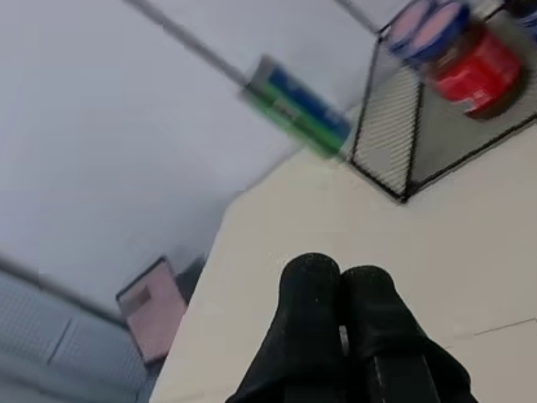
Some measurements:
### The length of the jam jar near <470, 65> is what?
Around 3.5 inches

